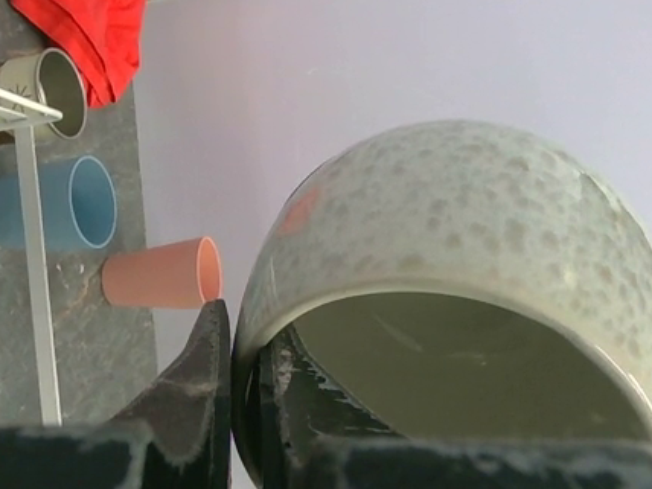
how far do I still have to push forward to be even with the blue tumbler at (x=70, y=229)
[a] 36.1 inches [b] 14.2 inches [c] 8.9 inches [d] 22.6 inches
c
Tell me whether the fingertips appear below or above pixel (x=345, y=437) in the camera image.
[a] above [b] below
a
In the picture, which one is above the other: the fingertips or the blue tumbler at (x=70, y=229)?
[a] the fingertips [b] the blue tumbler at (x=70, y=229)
b
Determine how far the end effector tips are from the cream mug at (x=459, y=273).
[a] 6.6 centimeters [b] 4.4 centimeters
a
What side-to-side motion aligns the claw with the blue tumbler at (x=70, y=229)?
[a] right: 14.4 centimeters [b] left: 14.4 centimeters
b
